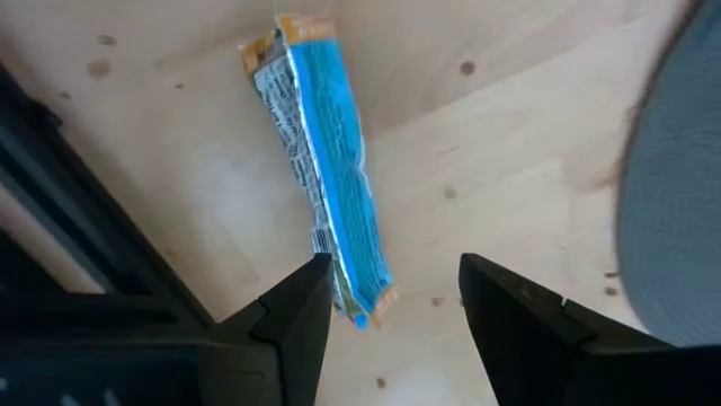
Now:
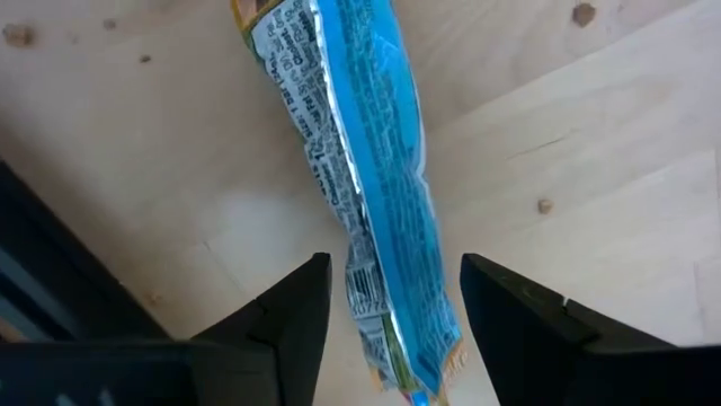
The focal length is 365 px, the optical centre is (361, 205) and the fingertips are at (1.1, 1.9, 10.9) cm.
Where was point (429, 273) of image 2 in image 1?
[367, 234]
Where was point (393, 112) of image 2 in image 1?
[342, 128]
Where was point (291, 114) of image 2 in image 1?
[278, 127]
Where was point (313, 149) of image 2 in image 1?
[292, 150]
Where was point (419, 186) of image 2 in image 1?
[360, 175]
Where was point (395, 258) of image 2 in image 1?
[343, 222]
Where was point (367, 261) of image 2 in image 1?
[324, 223]
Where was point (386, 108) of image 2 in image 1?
[338, 126]
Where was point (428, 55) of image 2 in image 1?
[368, 90]
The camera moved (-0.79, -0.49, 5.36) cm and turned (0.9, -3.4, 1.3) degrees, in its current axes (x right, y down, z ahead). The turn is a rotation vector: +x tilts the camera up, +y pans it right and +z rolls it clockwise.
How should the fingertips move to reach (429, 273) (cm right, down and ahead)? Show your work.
In image 1: (367, 234)
Lens distortion: small
Without the rotation = (367, 234) rotated by (-0.9, 3.4, -1.3) degrees = (389, 239)
Parallax in x = 389 - 429 = -40 px
Pixels from centre = 389 - 361 = 28 px
Depth = (focal length * move right - pixels from centre * move ahead) / parallax = (365 * (-0.79) - 28 * 5.36) / (-40) = (-288.35 - 150.08) / (-40) = -438.43 / (-40) = 11.0 cm
Right of the camera = (x - centre x) * depth / focal length = (429 - 361) * 11.0 / 365 = 2.0 cm
Down from the camera = (y - centre y) * depth / focal length = (273 - 205) * 11.0 / 365 = 2.0 cm
From the fingertips = (right, down, depth) - fingertips = (2.0, 2.0, 11.0) - (1.1, 1.9, 10.9) = (0.9, 0.1, 0.1) cm
Is that point where the fingertips would close? yes
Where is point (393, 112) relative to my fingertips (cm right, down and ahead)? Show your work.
In image 1: (342, 128)
Lens distortion: small
Without the rotation = (342, 128) rotated by (-0.9, 3.4, -1.3) degrees = (362, 134)
Parallax in x = 362 - 393 = -31 px
Pixels from centre = 362 - 361 = 1 px
Depth = (focal length * move right - pixels from centre * move ahead) / parallax = (365 * (-0.79) - 1 * 5.36) / (-31) = (-288.35 - 5.36) / (-31) = -293.71 / (-31) = 9.5 cm
Right of the camera = (x - centre x) * depth / focal length = (393 - 361) * 9.5 / 365 = 0.8 cm
Down from the camera = (y - centre y) * depth / focal length = (112 - 205) * 9.5 / 365 = -2.4 cm
From the fingertips = (right, down, depth) - fingertips = (0.8, -2.4, 9.5) - (1.1, 1.9, 10.9) = (-0.3, -4.3, -1.4) cm
Is that point where the fingertips would close? no
